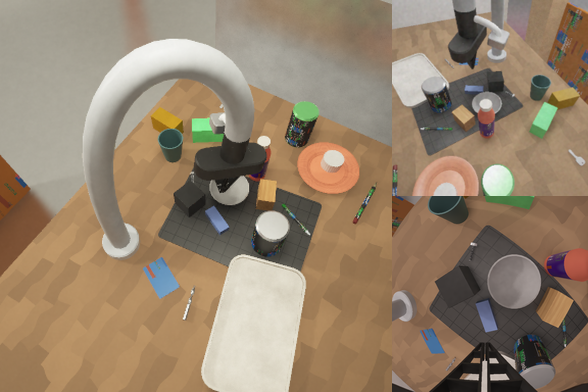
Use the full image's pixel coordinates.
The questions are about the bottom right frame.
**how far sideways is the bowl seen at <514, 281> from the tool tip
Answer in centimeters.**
Right by 5.8 cm.

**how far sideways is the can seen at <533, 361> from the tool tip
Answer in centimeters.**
Right by 8.3 cm.

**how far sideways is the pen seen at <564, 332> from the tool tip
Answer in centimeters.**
Right by 19.5 cm.

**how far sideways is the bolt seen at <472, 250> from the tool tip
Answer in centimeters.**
Left by 2.6 cm.

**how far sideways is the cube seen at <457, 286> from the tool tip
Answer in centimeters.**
Left by 4.8 cm.

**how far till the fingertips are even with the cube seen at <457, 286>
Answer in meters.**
0.078 m.

